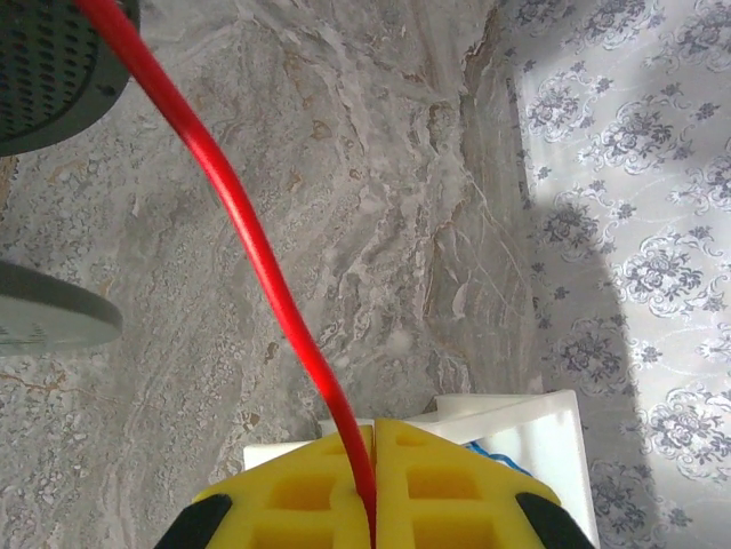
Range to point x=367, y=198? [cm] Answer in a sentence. Point x=367, y=198 sits 29.2 centimetres from the camera.
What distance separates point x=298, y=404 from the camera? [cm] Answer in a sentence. The camera's distance to point x=298, y=404 comes out to 23.3 centimetres.
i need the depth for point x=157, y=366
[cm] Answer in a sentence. The depth of point x=157, y=366 is 19.3 centimetres.
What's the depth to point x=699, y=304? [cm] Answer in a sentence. Relative to the camera, point x=699, y=304 sits at a depth of 32.1 centimetres.
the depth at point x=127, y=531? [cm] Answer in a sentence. The picture puts point x=127, y=531 at a depth of 17.5 centimetres.
